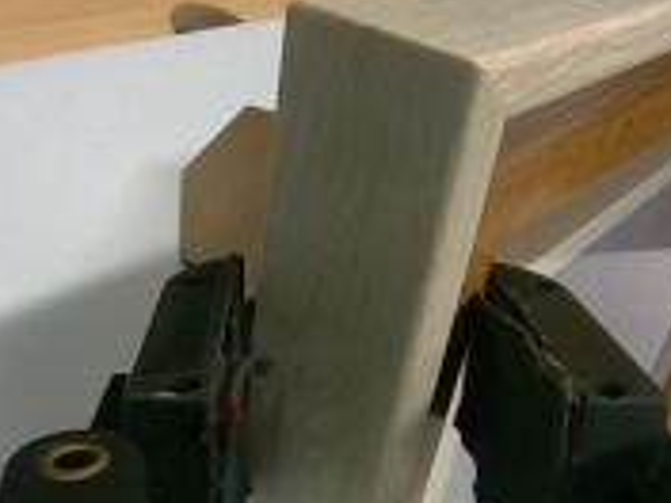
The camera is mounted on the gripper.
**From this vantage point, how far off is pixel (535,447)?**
Somewhere near 8.0 centimetres.

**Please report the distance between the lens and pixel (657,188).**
The camera is 18.1 centimetres from pixel (657,188).

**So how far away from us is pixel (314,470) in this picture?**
Depth: 9.8 centimetres.

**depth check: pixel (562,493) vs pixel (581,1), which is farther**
Probably pixel (581,1).

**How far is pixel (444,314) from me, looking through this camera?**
Estimated at 8.8 centimetres.

